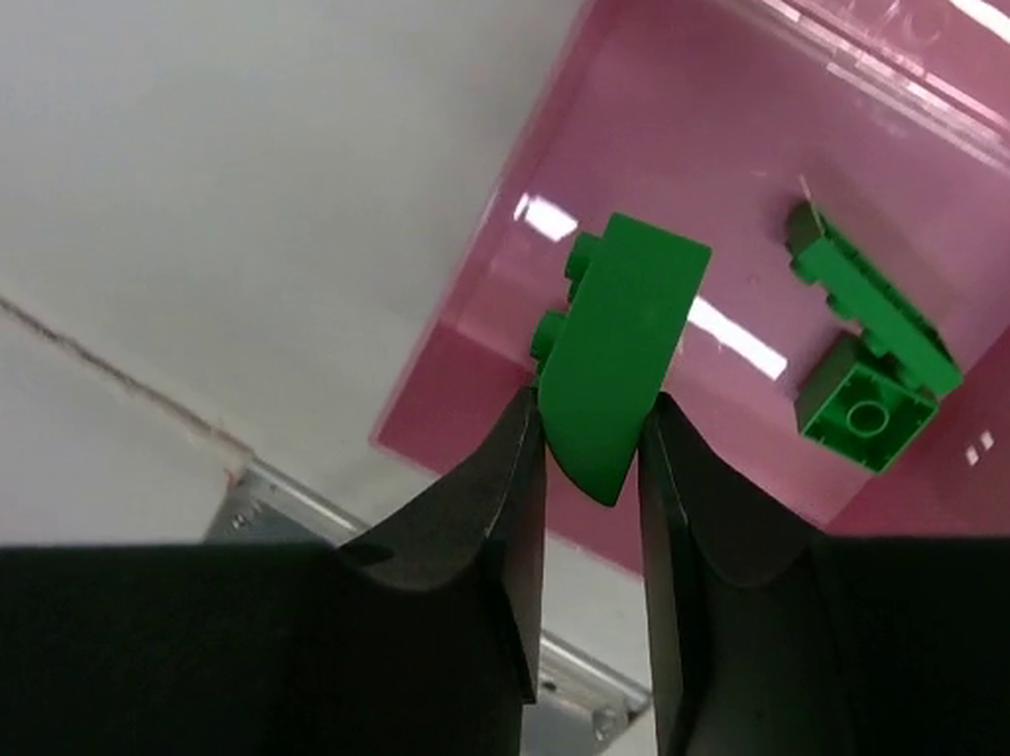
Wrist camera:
Q: If a hand at the photo's centre retreats from the pink tray @ (686, 117), does it go right or left?
A: left
Q: If a marble started at the pink tray @ (686, 117) and rolled straight toward the left edge of the photo, would it cross the photo's centre line?
A: yes
